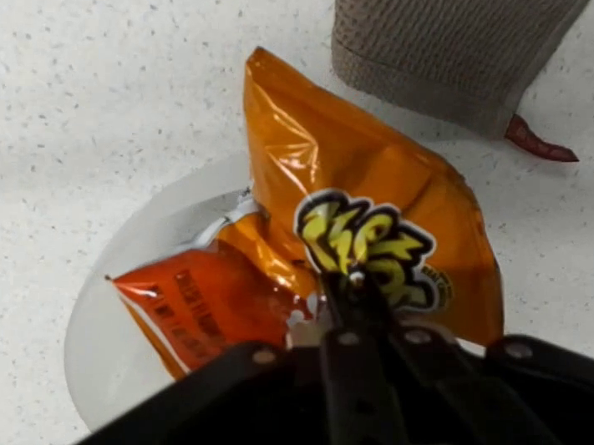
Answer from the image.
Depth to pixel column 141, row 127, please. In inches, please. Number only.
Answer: 11.8
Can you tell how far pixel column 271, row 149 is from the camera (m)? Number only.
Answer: 0.158
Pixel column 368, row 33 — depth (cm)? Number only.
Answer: 27.6
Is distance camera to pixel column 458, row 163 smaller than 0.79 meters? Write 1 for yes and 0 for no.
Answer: 1
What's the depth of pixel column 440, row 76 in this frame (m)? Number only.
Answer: 0.298
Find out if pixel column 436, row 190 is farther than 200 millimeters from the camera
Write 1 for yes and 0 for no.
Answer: 0
